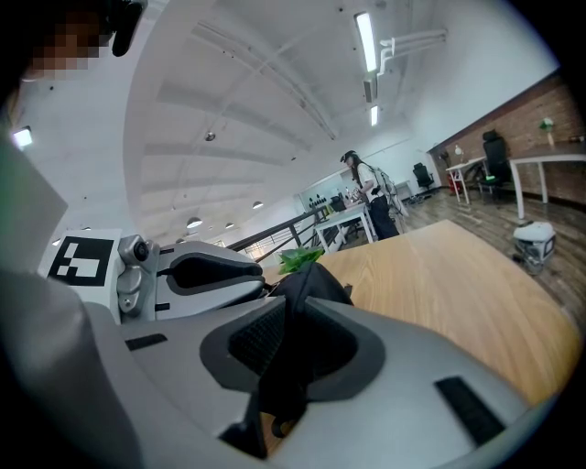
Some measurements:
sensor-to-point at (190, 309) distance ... 0.09 metres
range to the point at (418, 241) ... 0.39 metres
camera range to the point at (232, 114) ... 2.37 metres
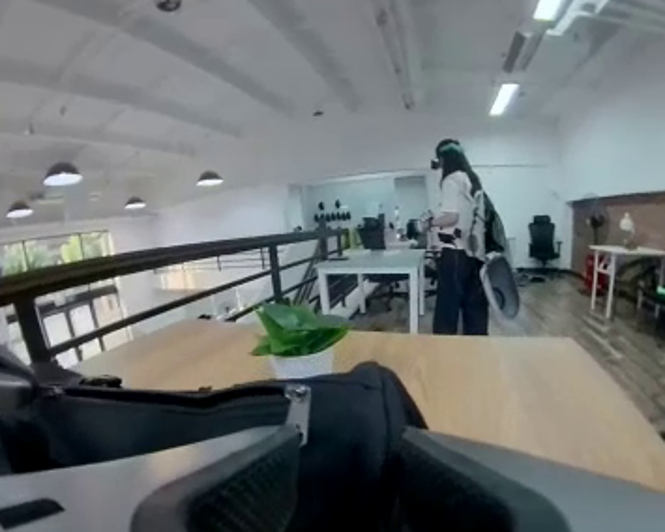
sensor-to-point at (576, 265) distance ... 4.14 metres
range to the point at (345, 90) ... 4.96 metres
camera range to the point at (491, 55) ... 3.23 metres
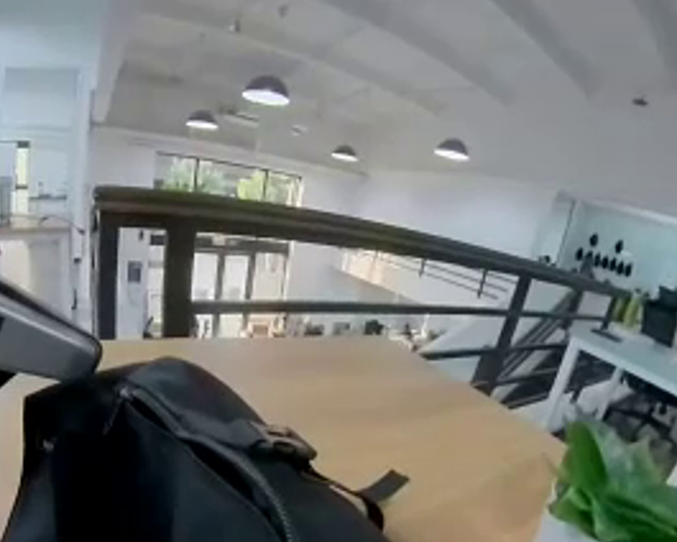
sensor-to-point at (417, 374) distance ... 0.73 metres
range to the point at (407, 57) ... 5.42 metres
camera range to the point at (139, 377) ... 0.20 metres
